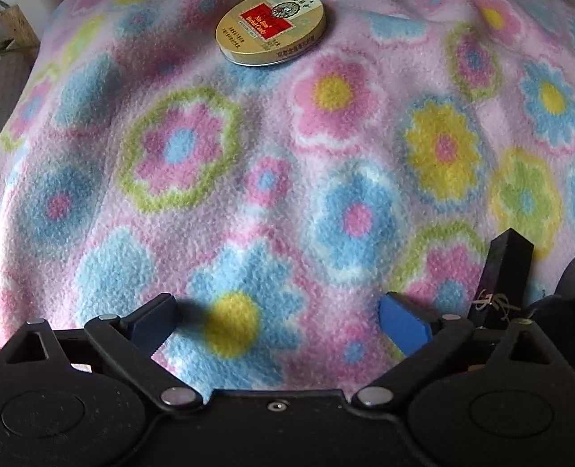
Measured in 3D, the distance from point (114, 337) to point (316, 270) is 91mm.
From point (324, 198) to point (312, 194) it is 6mm.
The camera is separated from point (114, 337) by 82mm.
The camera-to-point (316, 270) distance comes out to 148mm.
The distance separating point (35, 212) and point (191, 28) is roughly 154mm.
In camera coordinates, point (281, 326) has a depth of 140mm.
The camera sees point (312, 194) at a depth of 161mm.
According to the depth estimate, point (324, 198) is 160mm from the camera.
